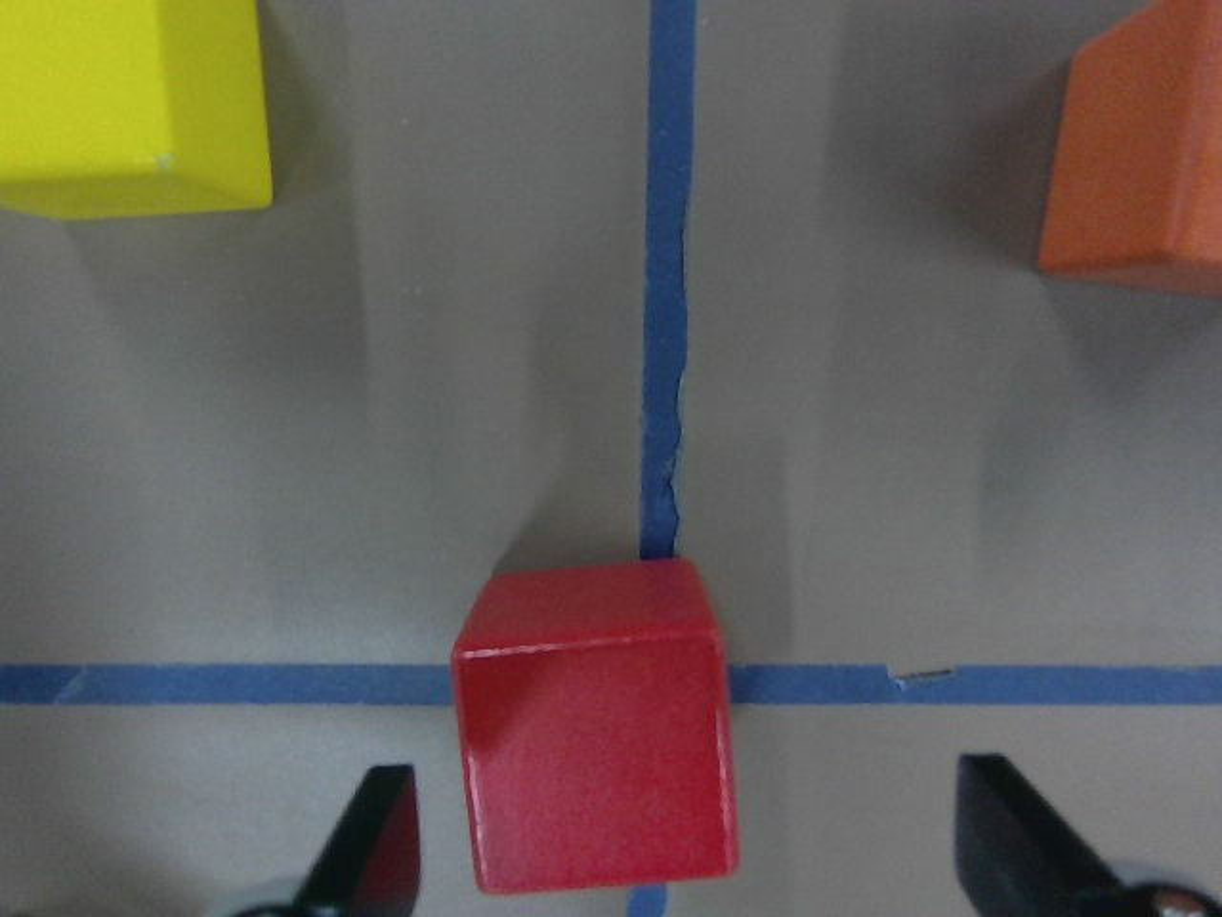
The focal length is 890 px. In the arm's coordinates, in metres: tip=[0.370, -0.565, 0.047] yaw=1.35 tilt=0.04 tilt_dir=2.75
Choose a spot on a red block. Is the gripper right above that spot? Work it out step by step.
Red block: pixel (592, 692)
Where the gripper would land: (679, 772)
Offset right in the image ≈ -0.015 m
Offset up in the image ≈ 0.015 m
Image right, in the arm's axes = (cos(yaw), sin(yaw)) = (cos(1.35), sin(1.35)) = (0.219, 0.976)
Image up, in the arm's axes = (-sin(yaw), cos(yaw)) = (-0.976, 0.219)
Move = offset right * image right + offset up * image up = -0.015 * (0.219, 0.976) + 0.015 * (-0.976, 0.219) = (-0.018, -0.011) m
New position = tip + move = (0.370, -0.565) + (-0.018, -0.011) = (0.352, -0.576) m
Distance to move = sqrt((-0.018)^2 + (-0.011)^2) = 0.021 m
Lined up (within 0.02 m)? 0.021 >= 0.02, so no
